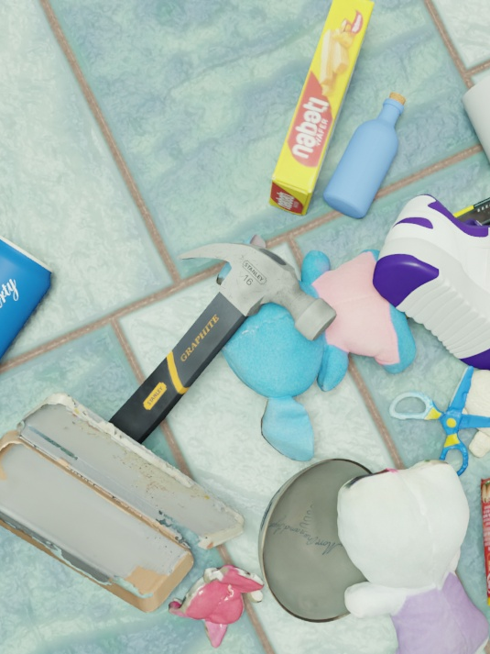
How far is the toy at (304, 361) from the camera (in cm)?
80.8
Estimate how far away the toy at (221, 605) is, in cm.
80.4
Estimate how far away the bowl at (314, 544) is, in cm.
79.9
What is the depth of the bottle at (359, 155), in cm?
85.4
